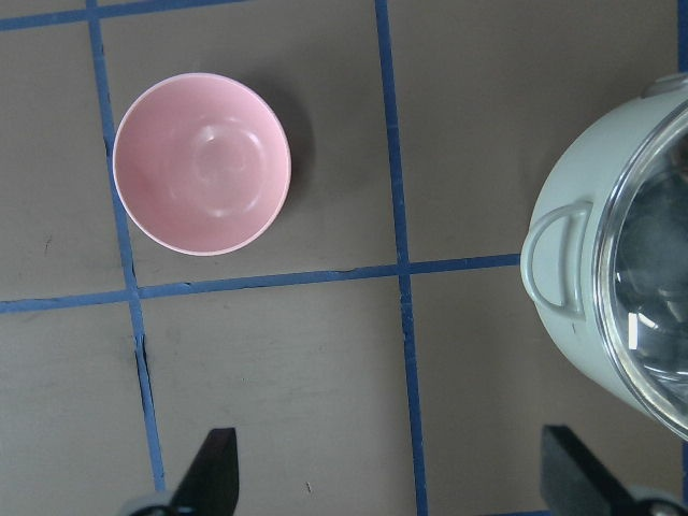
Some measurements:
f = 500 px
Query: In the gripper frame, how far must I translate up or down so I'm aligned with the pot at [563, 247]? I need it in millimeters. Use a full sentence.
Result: The gripper's vertical error to the pot at [563, 247], expressed in its own frame, is 48 mm up.
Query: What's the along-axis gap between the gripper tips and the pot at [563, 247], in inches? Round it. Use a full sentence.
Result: Moving straight along its axis, the tool tip reaches the level of the pot at [563, 247] after 7 in.
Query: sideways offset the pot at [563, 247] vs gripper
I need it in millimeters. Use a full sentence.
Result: To be in line with the pot at [563, 247], the fingertips should slide 129 mm right.
